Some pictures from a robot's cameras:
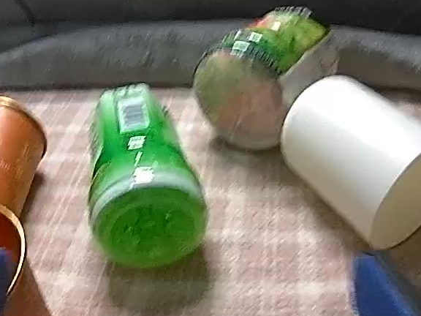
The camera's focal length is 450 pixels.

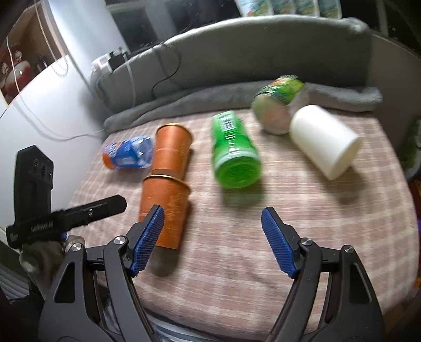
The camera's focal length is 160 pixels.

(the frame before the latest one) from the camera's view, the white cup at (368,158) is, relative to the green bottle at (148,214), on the right.
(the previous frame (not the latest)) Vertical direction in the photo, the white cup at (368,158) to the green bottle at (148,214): down.
